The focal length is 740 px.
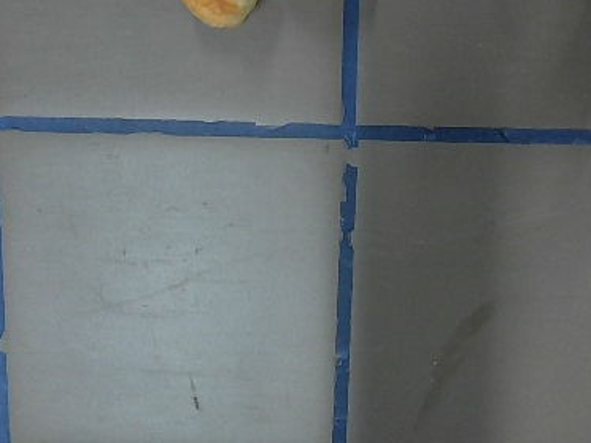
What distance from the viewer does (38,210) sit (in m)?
0.50

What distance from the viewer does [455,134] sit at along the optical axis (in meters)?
0.48

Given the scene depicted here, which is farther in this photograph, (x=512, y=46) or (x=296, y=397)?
(x=296, y=397)

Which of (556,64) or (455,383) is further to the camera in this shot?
(455,383)

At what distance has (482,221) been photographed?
19.47 inches

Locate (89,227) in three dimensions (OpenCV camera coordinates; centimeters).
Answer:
(-13.9, 0.4, 50.0)

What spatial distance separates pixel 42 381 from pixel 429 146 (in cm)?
31.4

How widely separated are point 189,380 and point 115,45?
23.3 cm

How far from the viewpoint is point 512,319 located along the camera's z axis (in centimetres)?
50.6

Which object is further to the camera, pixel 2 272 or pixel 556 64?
pixel 2 272

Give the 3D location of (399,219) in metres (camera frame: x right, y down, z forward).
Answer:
(0.070, -0.001, 0.495)

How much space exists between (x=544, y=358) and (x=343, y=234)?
165 mm

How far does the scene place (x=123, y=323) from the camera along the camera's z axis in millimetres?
511

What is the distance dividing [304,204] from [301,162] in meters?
0.03

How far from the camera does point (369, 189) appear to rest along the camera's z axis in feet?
1.61

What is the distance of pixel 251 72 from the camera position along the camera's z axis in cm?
48.0

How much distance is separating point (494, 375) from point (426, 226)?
0.12m

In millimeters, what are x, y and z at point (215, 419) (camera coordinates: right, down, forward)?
(-57, 140, 523)

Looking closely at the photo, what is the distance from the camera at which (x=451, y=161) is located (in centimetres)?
48.8

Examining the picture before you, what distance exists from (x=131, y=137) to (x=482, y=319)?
0.880 ft

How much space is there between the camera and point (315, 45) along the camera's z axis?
47.6cm
